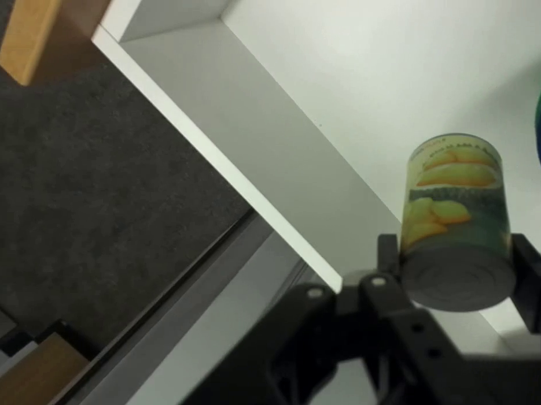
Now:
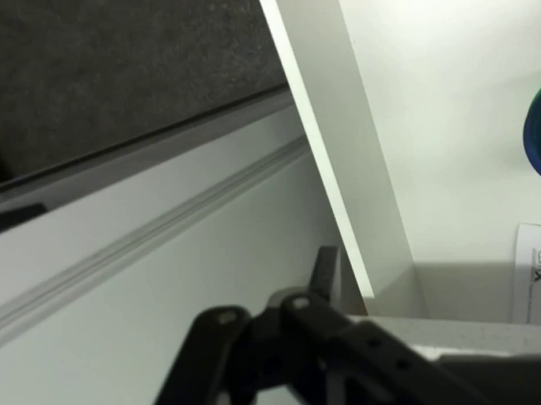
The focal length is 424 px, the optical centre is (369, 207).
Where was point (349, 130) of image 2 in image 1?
[353, 228]
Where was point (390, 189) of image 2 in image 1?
hidden
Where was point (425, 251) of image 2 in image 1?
[504, 316]
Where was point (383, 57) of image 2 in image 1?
[358, 128]
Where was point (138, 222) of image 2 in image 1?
out of view
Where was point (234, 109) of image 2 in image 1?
[248, 220]
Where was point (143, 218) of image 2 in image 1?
out of view
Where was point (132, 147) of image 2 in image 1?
[161, 308]
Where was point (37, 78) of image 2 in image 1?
[83, 253]
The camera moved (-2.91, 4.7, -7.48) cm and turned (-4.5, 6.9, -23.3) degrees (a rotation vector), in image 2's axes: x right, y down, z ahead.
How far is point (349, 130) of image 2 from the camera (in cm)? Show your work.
Same point in image 1: (353, 228)
Lens distortion: small
With the camera's turn undone = (353, 228) rotated by (4.5, -6.9, 23.3) degrees = (302, 177)
Shift in x = 302 - 349 = -47 px
Pixels from centre = 302 - 369 = -67 px
Depth = (focal length * move right - pixels from centre * move ahead) / shift = (424 * (-2.91) - (-67) * (-7.48)) / (-47) = (-1233.84 - 501.16) / (-47) = -1735 / (-47) = 36.9 cm
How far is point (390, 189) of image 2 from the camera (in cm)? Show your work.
Same point in image 1: hidden, so can't triangulate
Depth ~ 43.3 cm
